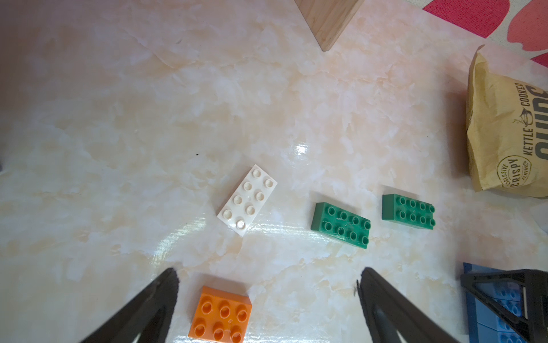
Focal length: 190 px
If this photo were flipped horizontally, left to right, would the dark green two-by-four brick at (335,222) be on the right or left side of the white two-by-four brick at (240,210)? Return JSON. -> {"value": "left"}
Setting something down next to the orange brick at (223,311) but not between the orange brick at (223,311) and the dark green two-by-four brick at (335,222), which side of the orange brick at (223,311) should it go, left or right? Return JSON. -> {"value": "left"}
